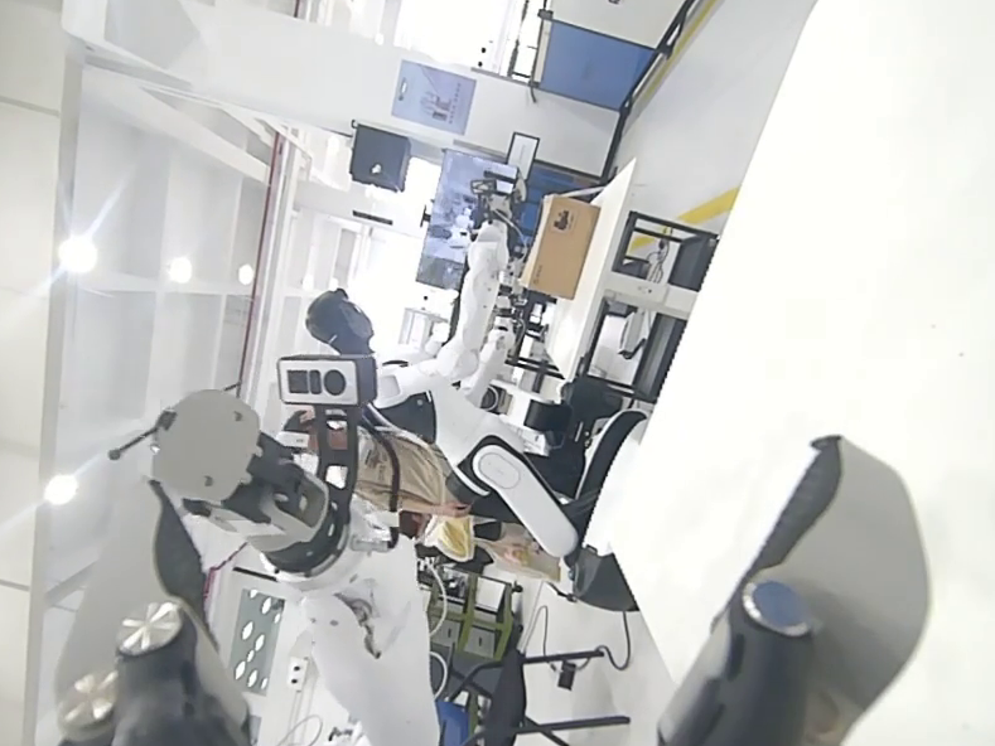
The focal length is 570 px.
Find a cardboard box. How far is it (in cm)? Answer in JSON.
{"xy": [566, 228], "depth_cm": 175.7}
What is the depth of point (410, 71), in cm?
416.0
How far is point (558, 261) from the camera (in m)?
1.780
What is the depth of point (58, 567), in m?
4.068
